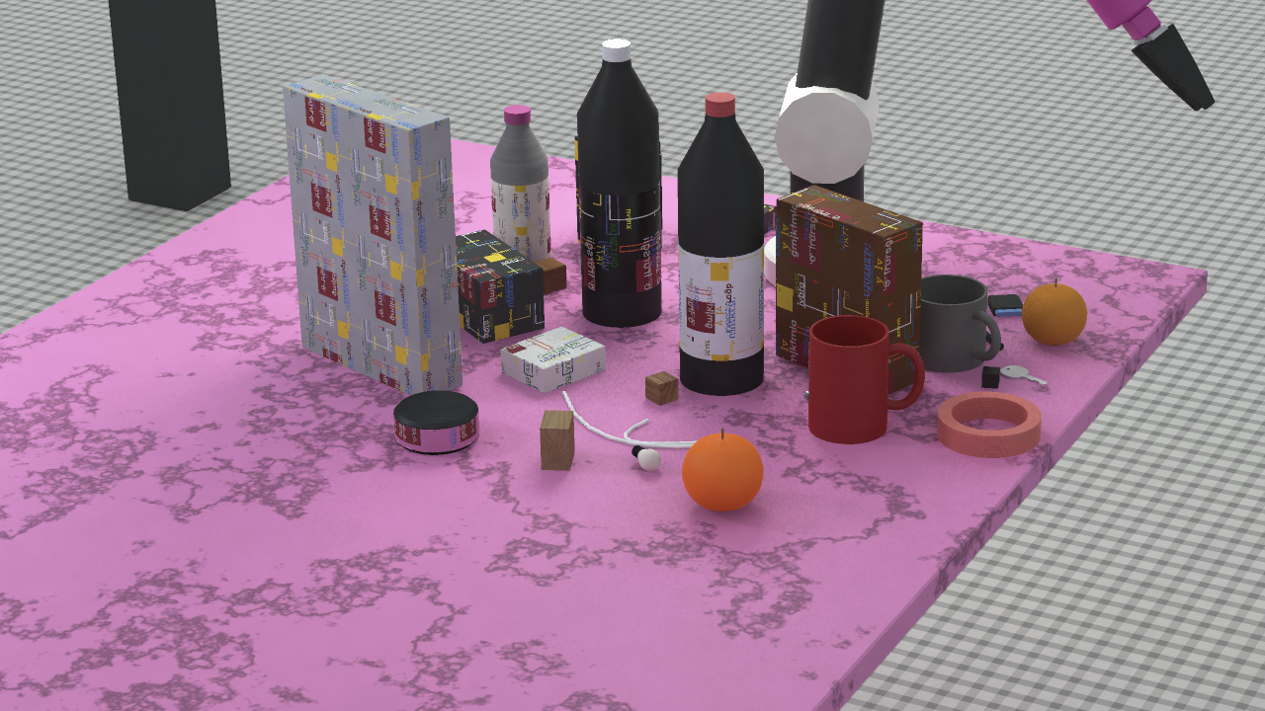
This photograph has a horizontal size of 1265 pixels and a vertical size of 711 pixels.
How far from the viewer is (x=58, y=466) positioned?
2.748 metres

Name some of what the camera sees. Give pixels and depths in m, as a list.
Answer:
- bottle [720,257]: 2.804 m
- box [552,359]: 2.888 m

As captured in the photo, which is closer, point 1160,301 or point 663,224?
point 1160,301

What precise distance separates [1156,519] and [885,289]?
1.665 m

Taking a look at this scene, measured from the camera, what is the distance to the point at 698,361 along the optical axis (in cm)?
286.1

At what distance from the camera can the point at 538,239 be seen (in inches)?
123.61

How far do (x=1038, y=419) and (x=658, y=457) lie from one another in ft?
1.251

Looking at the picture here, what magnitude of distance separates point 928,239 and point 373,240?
0.734 m

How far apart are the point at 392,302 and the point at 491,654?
1.850 ft

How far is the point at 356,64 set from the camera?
6460mm

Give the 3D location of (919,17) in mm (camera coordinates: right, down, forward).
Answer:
(695, -820, 6710)

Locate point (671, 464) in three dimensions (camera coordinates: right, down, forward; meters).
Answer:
(0.038, 0.107, 2.727)

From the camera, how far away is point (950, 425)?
2741 millimetres

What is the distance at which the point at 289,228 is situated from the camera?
130.58 inches

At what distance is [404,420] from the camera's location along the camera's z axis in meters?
2.752

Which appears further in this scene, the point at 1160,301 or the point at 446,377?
the point at 1160,301

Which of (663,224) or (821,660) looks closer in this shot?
(821,660)

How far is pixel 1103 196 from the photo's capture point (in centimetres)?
560.8
